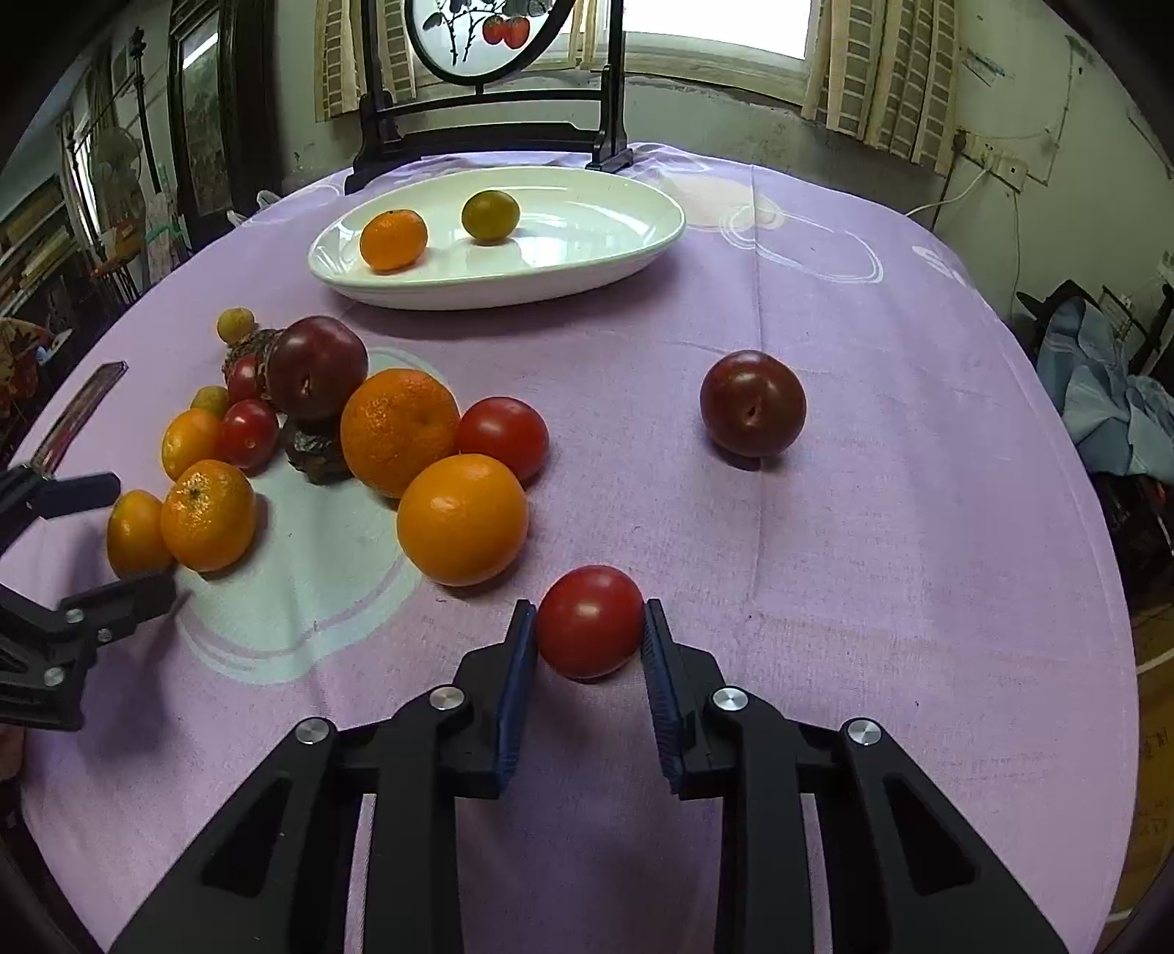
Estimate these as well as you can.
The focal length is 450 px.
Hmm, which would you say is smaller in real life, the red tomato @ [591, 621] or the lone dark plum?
the red tomato

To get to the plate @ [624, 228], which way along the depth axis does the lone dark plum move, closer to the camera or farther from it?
farther

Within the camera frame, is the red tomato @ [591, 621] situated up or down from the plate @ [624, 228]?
down

